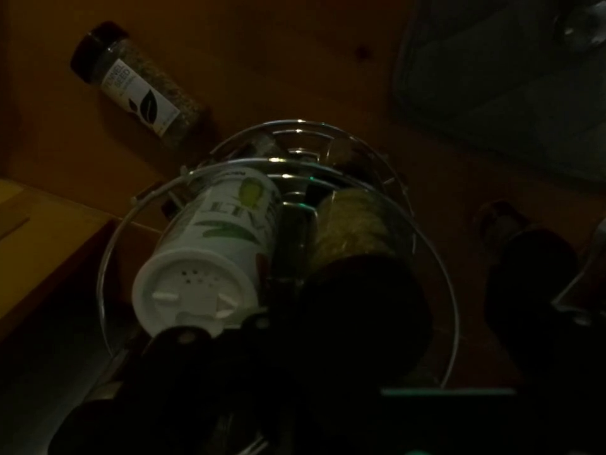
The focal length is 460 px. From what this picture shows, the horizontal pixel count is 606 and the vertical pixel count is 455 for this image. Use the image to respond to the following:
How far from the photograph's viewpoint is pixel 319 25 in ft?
1.098

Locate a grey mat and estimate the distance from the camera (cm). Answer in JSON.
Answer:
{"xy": [533, 95], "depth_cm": 33.5}

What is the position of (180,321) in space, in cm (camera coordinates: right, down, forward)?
(-4.2, 3.2, 15.9)

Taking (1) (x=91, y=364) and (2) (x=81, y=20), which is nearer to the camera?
(2) (x=81, y=20)

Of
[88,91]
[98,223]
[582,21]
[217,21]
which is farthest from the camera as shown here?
[98,223]

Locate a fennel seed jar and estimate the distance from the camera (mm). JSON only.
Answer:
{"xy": [142, 91], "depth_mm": 318}

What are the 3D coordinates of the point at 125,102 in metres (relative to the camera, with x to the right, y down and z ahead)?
(-0.122, -0.086, 0.322)

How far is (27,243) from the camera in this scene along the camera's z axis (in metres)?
0.335

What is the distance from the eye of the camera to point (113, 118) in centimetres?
37.1

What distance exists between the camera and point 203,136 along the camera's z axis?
371 mm

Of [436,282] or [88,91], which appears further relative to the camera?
[436,282]

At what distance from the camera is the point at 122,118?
370mm

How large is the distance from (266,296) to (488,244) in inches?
9.38

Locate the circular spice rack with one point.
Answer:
(274,161)

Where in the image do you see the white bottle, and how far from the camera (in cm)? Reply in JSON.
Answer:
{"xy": [199, 285], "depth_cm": 15.2}

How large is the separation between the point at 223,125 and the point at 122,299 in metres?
0.196

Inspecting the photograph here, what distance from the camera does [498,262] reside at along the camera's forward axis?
1.032 feet

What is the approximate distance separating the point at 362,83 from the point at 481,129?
96 millimetres

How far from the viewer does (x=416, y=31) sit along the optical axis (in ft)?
1.072

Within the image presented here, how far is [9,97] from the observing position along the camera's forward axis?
14.58 inches

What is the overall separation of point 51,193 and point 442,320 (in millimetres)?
360
